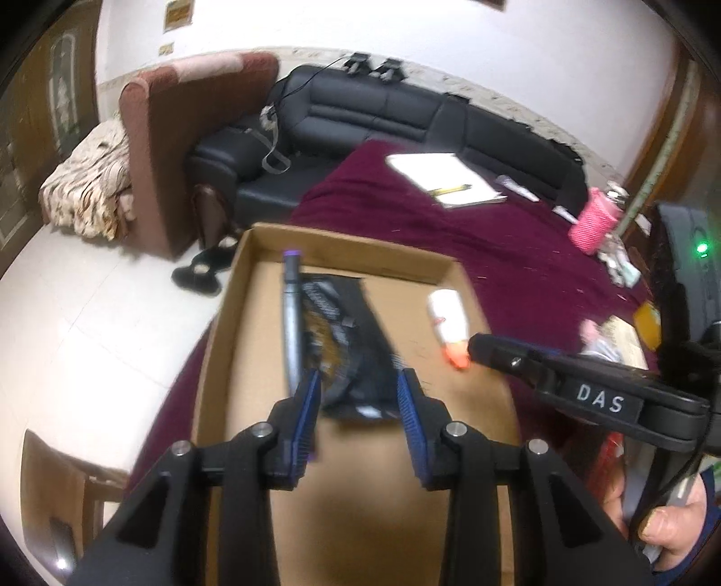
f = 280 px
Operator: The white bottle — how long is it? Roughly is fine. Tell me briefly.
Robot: Somewhere around 8 centimetres.
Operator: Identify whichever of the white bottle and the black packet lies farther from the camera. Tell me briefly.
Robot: The white bottle lies farther out.
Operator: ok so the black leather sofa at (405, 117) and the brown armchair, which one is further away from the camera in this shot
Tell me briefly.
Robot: The black leather sofa is the more distant one.
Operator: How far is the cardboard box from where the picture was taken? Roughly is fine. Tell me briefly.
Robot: Depth: 17 centimetres.
